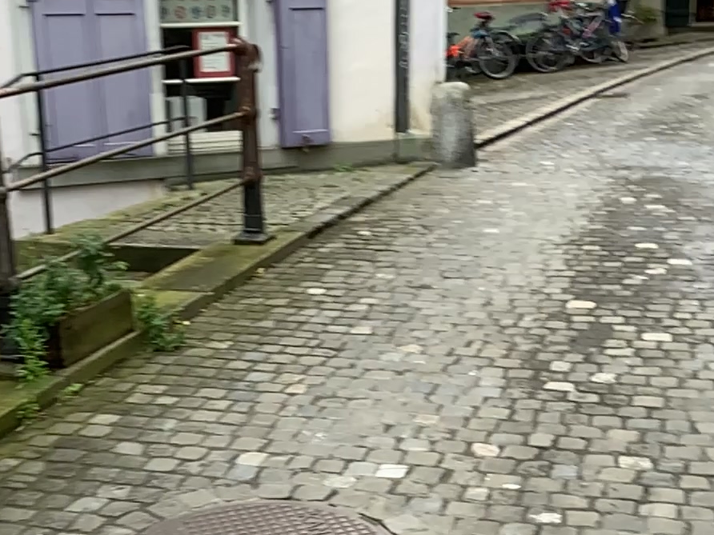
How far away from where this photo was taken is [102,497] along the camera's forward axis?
3.38 meters

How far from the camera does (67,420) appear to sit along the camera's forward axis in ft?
12.9

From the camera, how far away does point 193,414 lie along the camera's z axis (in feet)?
13.0

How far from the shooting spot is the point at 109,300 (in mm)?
4662

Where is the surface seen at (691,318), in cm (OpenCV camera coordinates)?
(121, 19, 470)

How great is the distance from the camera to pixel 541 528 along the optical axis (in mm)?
3155

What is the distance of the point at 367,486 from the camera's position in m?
3.42

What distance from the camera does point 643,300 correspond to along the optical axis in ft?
16.2

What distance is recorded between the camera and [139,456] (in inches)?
144

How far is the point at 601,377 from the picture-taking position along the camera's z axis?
4.15 meters
